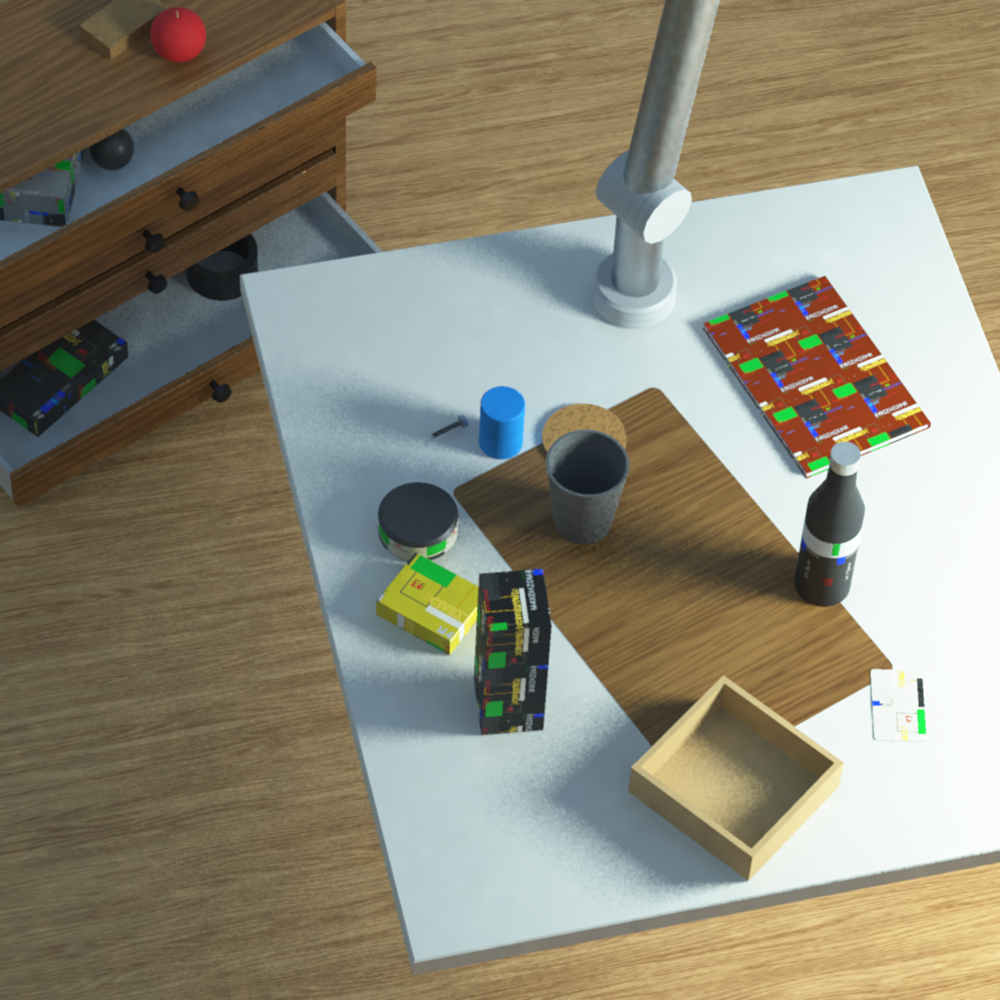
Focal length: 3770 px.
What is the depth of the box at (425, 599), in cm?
406.0
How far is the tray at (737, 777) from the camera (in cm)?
379.3
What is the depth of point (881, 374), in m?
4.136
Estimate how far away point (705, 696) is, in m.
3.837
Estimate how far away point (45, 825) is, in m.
4.614
